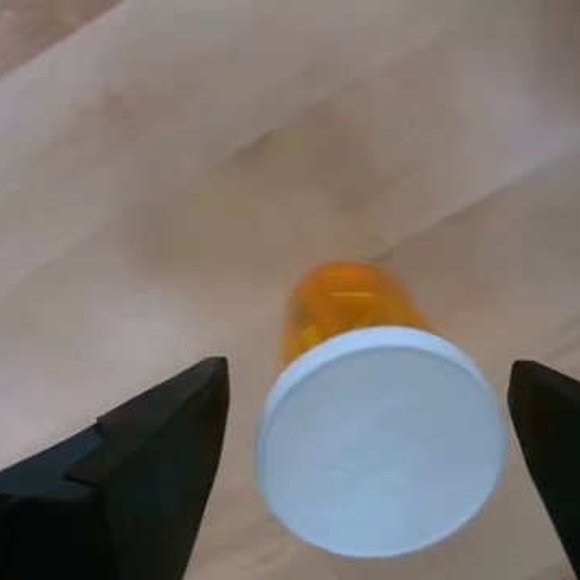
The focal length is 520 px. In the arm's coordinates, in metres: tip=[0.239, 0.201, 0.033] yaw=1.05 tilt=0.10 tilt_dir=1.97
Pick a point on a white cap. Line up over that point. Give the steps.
White cap: pixel (377, 434)
Where the gripper would land: (380, 385)
Error right in the picture: about -0.004 m
Error up in the picture: about 0.000 m
Picture right, in the arm's axes = (cos(yaw), sin(yaw)) = (cos(1.05), sin(1.05)) = (0.498, 0.867)
Picture up, in the arm's axes = (-sin(yaw), cos(yaw)) = (-0.867, 0.498)
Move = error right * picture right + error up * picture up = -0.004 * (0.498, 0.867) + 0.000 * (-0.867, 0.498) = (-0.002, -0.003) m
Goal = tip + move = (0.239, 0.201) + (-0.002, -0.003) = (0.237, 0.198) m
Distance to move = sqrt((-0.002)^2 + (-0.003)^2) = 0.004 m
Already lined up (within 0.02 m)? 0.004 < 0.02, so yes
